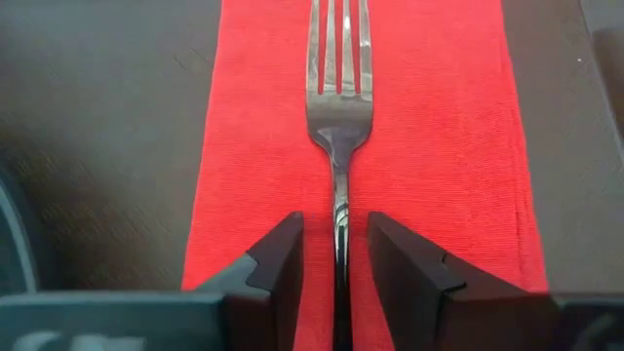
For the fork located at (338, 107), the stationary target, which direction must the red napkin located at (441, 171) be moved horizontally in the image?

left

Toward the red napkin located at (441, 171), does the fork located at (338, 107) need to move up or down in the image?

down

